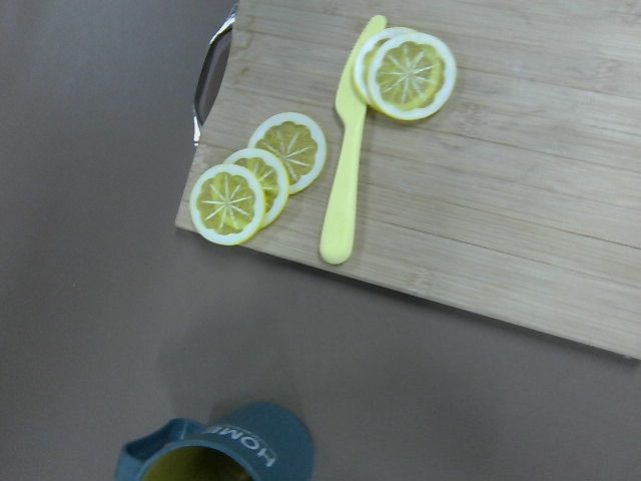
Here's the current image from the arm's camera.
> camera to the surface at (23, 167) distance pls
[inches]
Around 15.8 inches.
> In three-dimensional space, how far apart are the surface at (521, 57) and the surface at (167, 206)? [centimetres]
I get 27.6 centimetres.
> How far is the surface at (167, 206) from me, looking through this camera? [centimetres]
36.6 centimetres or so.
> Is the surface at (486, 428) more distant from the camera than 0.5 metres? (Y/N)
N
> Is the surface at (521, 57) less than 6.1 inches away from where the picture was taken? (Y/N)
N
